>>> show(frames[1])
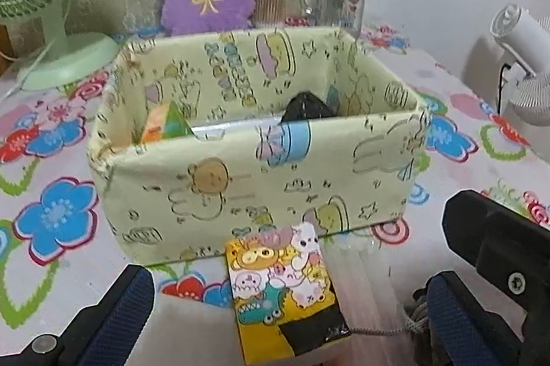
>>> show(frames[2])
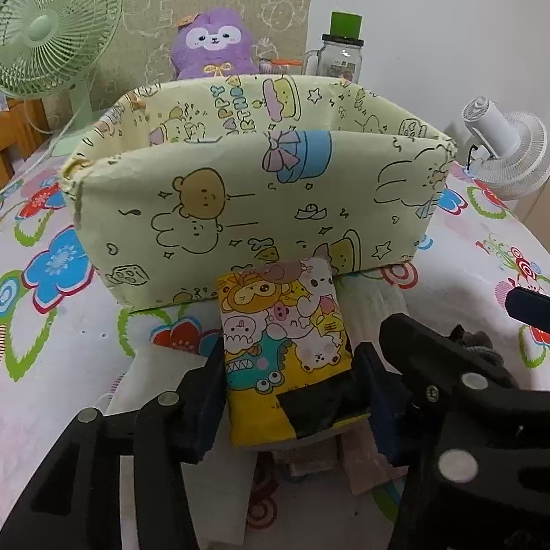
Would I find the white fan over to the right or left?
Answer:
right
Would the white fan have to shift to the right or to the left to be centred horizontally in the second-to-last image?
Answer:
left
